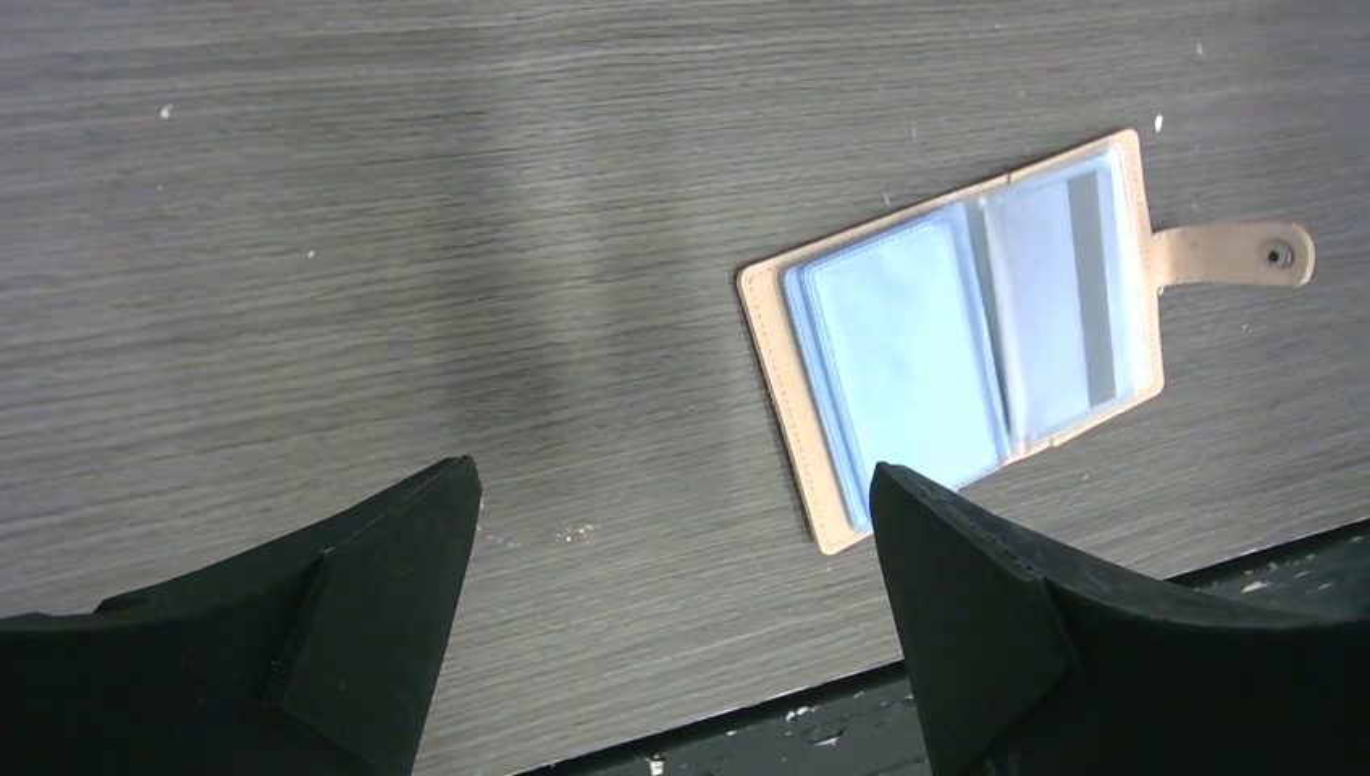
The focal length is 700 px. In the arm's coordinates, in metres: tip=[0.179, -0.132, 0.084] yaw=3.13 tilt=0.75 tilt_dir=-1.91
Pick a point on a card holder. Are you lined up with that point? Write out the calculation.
Card holder: at (953, 324)
Going straight down, the gripper lands at: (606, 410)
Gap right in the image ≈ 0.118 m
Gap up in the image ≈ 0.025 m
Image right, in the arm's axes = (cos(yaw), sin(yaw)) = (cos(3.13), sin(3.13)) = (-1.000, 0.012)
Image up, in the arm's axes = (-sin(yaw), cos(yaw)) = (-0.012, -1.000)
Move = gap right × image right + gap up × image up = 0.118 × (-1.000, 0.012) + 0.025 × (-0.012, -1.000) = (-0.118, -0.024) m
New position = tip + move = (0.179, -0.132) + (-0.118, -0.024) = (0.061, -0.156) m
Length of the move = √((-0.118)² + (-0.024)²) = 0.120 m
Lined up (within 0.02 m)? 0.120 ≥ 0.02, so no
